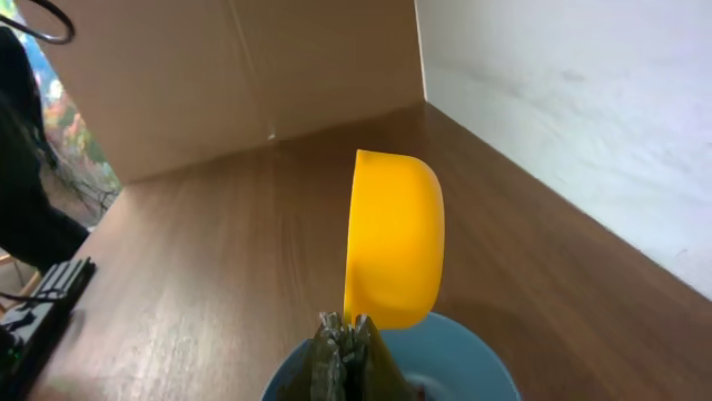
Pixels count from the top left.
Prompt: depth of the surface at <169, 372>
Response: 0.403 m

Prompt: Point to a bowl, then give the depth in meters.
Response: <456, 357>, 0.265 m

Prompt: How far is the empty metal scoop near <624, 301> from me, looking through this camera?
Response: No empty metal scoop in view

